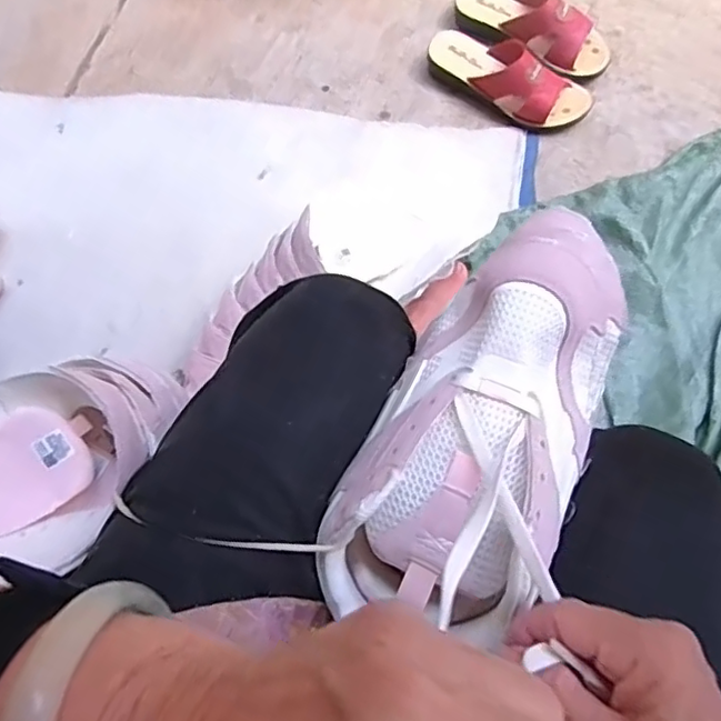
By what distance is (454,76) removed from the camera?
879mm

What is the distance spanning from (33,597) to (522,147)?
2.708 feet

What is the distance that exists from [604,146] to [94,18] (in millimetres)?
782

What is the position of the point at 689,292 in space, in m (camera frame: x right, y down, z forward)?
(0.412, -0.086, 0.805)

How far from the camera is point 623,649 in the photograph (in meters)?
0.256

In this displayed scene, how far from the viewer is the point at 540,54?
88.2 cm

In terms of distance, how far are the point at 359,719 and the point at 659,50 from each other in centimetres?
103.5

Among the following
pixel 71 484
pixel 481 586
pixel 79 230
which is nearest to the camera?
pixel 481 586

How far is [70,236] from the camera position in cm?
87.4

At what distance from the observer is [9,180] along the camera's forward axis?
87.7cm

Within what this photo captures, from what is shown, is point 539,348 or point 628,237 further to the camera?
point 628,237

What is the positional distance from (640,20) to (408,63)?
0.356 metres

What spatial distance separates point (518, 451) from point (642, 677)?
0.118m

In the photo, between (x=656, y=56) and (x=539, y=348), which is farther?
(x=656, y=56)

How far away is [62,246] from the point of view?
872 millimetres

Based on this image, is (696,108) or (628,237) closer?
(628,237)

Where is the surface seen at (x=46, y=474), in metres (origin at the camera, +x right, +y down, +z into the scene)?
(-0.254, 0.092, 0.536)

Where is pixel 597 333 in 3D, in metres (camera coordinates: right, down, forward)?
(0.137, -0.016, 0.373)

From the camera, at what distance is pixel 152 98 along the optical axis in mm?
919

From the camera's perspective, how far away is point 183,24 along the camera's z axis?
946 mm

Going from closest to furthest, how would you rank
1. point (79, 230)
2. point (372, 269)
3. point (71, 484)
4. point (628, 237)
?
point (71, 484), point (372, 269), point (628, 237), point (79, 230)

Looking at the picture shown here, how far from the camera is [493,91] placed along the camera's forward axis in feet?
2.808

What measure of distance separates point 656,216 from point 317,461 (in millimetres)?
653
